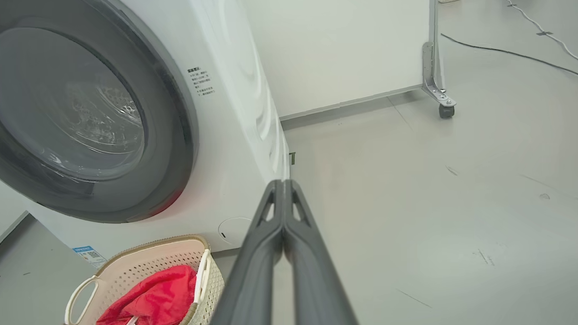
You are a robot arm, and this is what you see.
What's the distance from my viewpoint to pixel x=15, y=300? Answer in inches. ~27.9 inches
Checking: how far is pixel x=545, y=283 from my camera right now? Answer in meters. ~0.442 meters
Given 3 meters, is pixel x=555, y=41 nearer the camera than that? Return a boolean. true
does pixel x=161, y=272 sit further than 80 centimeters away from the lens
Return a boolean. false
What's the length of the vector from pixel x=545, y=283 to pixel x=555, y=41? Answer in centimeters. ~130.5 centimeters
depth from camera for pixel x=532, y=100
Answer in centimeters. ~89.8 centimeters
